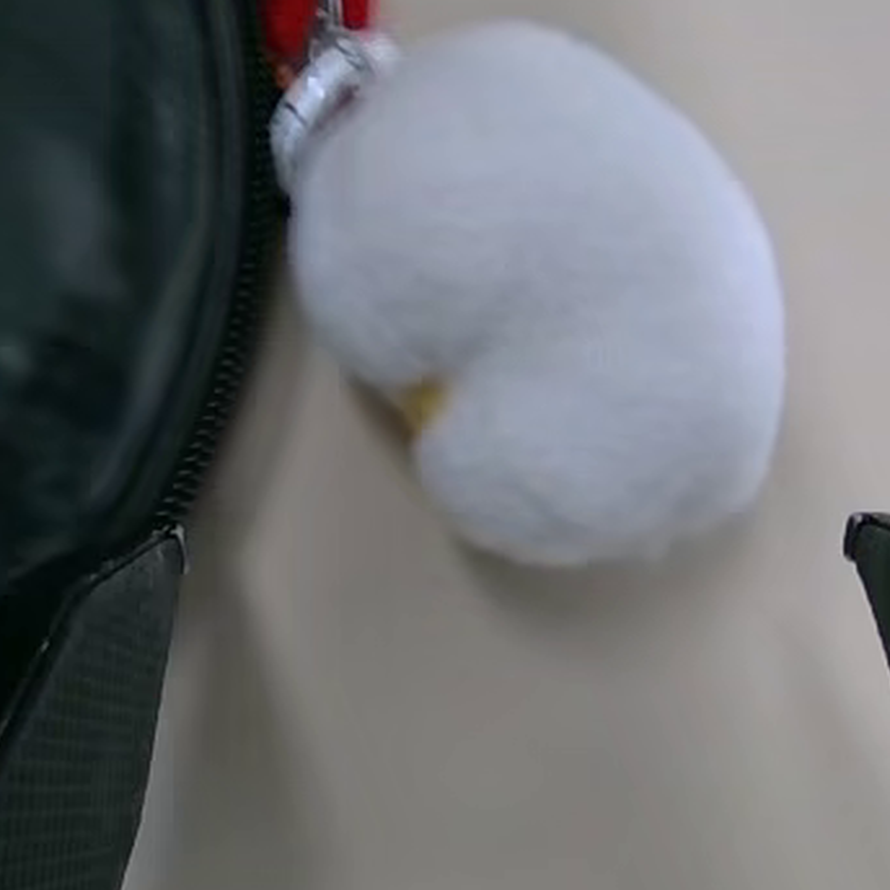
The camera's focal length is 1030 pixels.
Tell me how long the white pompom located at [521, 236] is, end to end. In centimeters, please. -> 6.3 centimeters
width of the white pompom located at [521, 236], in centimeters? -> 4.1 centimeters
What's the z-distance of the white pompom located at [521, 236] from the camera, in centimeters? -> 10.4 centimeters
